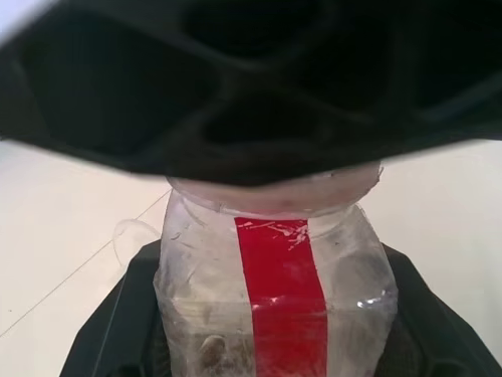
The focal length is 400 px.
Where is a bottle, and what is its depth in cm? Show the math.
Pixel: (274, 281)
Endpoints: (164, 323), (396, 304)
Size in the image = sqrt((396 - 164)**2 + (323 - 304)**2) = 233 px
Actual size ~ 3.6 cm
Depth = focal length * actual size / size in the image = 400 * 3.6 / 233 = 6.2 cm
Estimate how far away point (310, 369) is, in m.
0.063
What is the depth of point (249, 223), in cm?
6.4
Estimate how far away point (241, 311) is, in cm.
5.9
